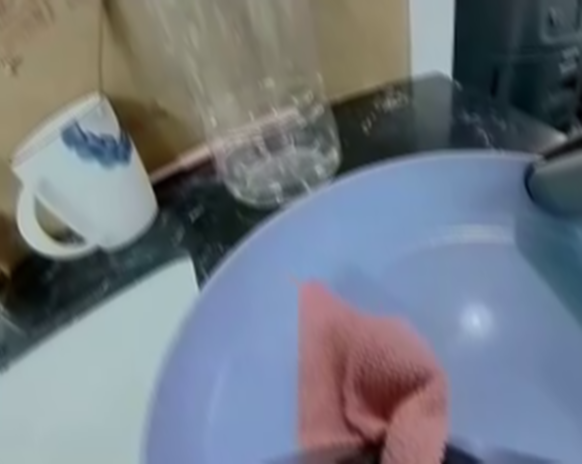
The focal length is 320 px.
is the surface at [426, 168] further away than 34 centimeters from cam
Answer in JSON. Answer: {"answer": false}
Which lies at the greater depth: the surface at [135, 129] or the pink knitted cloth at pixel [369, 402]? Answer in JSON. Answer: {"answer": "surface at [135, 129]"}
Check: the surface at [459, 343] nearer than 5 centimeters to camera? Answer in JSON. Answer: {"answer": false}
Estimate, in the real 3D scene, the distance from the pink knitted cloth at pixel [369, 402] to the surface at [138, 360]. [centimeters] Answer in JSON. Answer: {"answer_cm": 15.3}
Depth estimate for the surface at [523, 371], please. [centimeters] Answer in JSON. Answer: {"answer_cm": 10.8}
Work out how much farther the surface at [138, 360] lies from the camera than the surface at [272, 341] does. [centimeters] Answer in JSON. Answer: {"answer_cm": 4.7}
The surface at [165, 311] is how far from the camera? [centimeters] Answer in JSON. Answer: {"answer_cm": 20.7}
